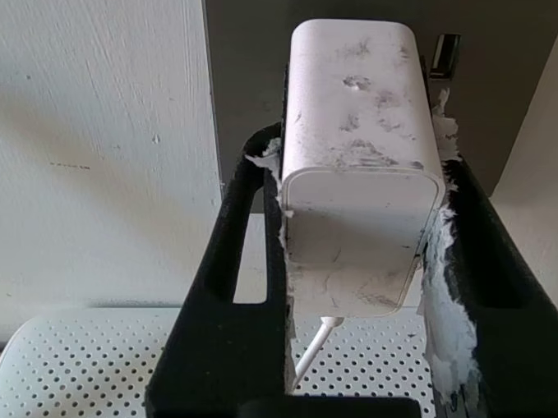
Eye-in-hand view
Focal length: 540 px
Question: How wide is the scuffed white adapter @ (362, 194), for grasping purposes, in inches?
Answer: About 1.2in.

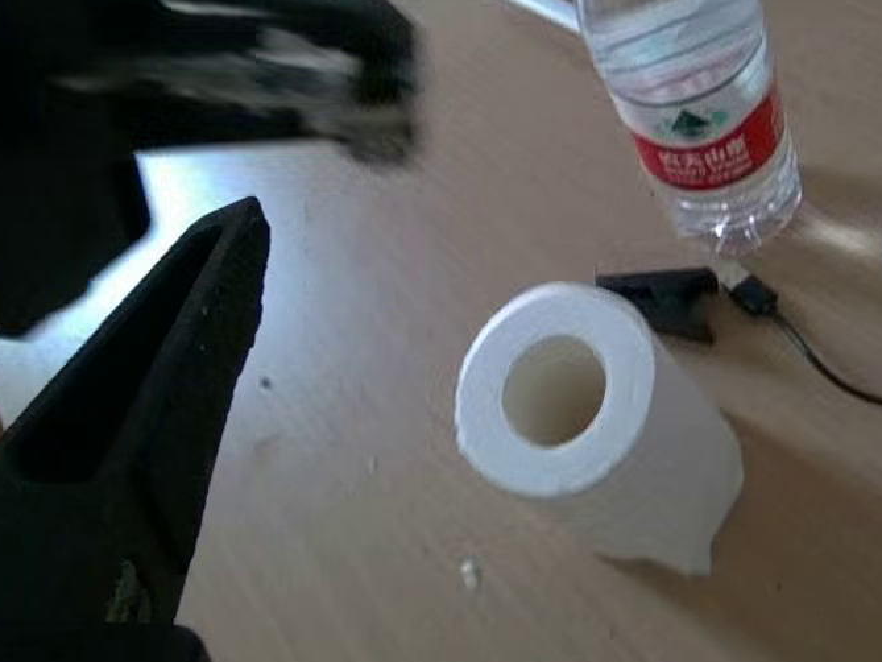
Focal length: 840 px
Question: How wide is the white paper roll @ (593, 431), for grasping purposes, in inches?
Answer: About 2.7in.

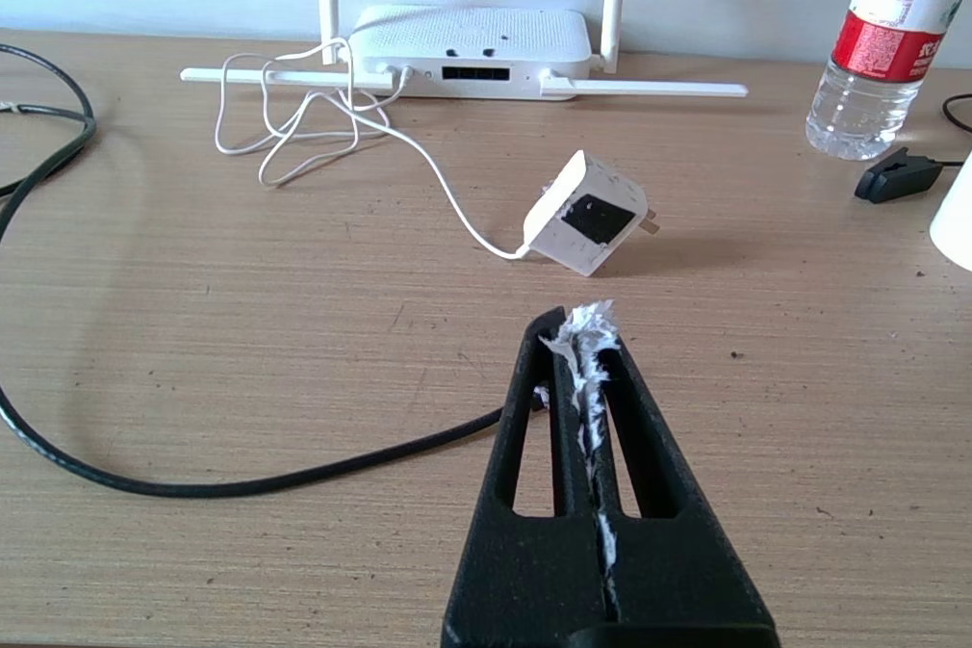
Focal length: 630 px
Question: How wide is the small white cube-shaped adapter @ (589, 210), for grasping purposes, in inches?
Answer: About 2.0in.

